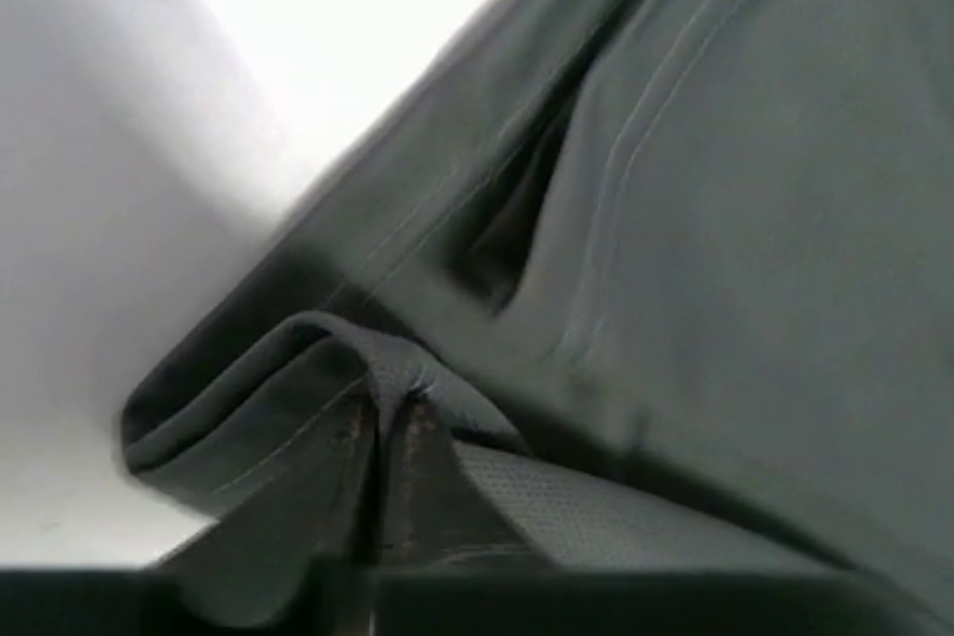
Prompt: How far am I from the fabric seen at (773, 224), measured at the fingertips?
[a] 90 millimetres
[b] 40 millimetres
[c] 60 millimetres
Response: [a] 90 millimetres

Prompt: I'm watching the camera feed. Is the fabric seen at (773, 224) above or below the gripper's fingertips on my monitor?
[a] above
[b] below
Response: [a] above

